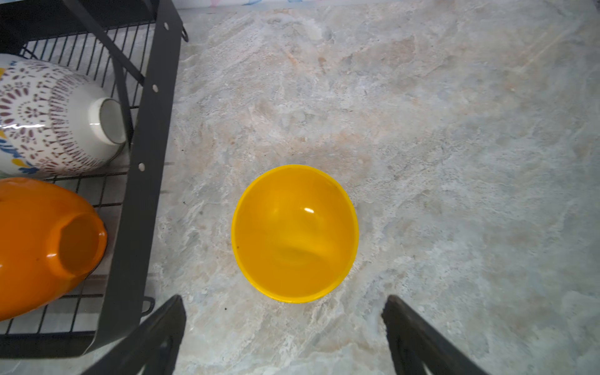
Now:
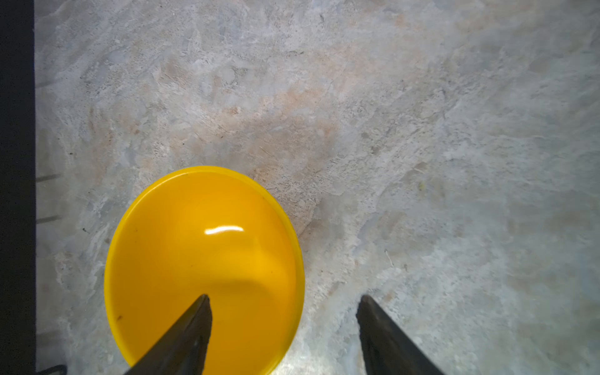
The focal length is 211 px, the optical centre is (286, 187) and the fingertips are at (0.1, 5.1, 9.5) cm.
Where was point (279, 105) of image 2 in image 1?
[333, 140]
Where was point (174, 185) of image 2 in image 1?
[281, 174]
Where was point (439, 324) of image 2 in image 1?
[436, 298]
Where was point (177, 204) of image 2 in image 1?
[279, 187]
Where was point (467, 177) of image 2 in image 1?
[456, 203]
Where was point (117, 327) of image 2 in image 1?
[237, 253]
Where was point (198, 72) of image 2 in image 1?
[280, 112]
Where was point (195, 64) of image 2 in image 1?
[278, 107]
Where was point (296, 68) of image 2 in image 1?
[346, 119]
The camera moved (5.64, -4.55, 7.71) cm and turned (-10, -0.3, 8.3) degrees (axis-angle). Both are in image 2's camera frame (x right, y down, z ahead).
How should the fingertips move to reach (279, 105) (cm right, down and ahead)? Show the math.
Match in image 1: (333, 140)
Lens distortion: small
Without the rotation = (333, 140) rotated by (10, 0.3, -8.3) degrees = (327, 92)
Shift in x = 327 - 279 = 48 px
Pixels from centre = 327 - 286 = 41 px
Depth = (focal length · move right - pixels from centre · move ahead) / shift = (211 · 5.64 - 41 · 7.71) / 48 = (1190.04 - 316.11) / 48 = 873.93 / 48 = 18.2 cm
Right of the camera ≈ -0.6 cm
Down from the camera ≈ -6.6 cm
From the fingertips = (right, down, depth) - fingertips = (-0.6, -6.6, 18.2) - (0.1, 5.1, 9.5) = (-0.7, -11.7, 8.7) cm
Between the fingers? no
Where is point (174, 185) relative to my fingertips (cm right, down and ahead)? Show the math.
Match in image 1: (281, 174)
Lens distortion: small
Without the rotation = (281, 174) rotated by (10, 0.3, -8.3) degrees = (277, 137)
Shift in x = 277 - 174 = 103 px
Pixels from centre = 277 - 286 = -9 px
Depth = (focal length · move right - pixels from centre · move ahead) / shift = (211 · 5.64 - (-9) · 7.71) / 103 = (1190.04 - (-69.39)) / 103 = 1259.43 / 103 = 12.2 cm
Right of the camera = (x - centre x) · depth / focal length = (174 - 286) · 12.2 / 211 = -6.5 cm
Down from the camera = (y - centre y) · depth / focal length = (185 - 187) · 12.2 / 211 = -0.1 cm
From the fingertips = (right, down, depth) - fingertips = (-6.5, -0.1, 12.2) - (0.1, 5.1, 9.5) = (-6.6, -5.2, 2.7) cm
Between the fingers? no
